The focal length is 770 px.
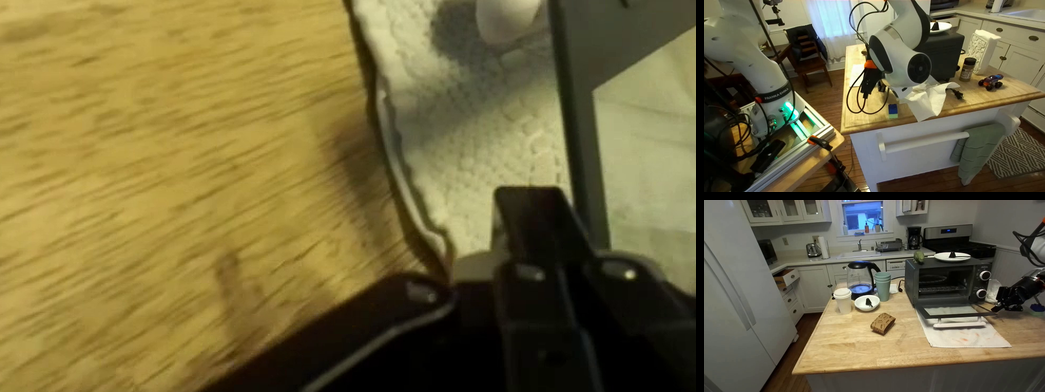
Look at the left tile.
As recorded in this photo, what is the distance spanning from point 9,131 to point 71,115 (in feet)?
0.039

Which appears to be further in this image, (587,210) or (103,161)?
(587,210)

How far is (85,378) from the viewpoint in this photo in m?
0.133

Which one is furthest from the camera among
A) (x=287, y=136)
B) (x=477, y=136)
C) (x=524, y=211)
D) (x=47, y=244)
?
(x=477, y=136)

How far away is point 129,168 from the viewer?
0.145 meters

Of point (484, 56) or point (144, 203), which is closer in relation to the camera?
point (144, 203)

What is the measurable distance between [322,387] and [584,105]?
0.108 meters

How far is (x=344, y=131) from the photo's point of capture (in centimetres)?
19.3

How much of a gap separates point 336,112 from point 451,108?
4.7cm

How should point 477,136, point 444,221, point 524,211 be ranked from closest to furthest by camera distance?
point 524,211 < point 444,221 < point 477,136

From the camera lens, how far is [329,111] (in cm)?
19.0

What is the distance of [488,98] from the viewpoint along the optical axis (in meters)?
0.241

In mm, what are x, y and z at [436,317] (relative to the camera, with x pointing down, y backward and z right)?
(18, -116, 13)

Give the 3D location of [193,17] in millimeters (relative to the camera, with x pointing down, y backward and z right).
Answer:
(-38, -163, -32)

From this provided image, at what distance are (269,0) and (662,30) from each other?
4.78 inches

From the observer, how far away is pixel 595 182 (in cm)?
18.7

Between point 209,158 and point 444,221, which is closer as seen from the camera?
point 209,158

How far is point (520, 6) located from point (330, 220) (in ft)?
0.296

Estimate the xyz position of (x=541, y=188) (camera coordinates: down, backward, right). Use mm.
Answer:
(-2, -164, 42)

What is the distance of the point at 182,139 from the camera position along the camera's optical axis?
15.5 centimetres

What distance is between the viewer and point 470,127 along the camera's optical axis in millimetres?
230

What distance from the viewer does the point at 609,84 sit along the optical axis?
0.627 feet

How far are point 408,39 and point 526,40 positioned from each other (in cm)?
6.5
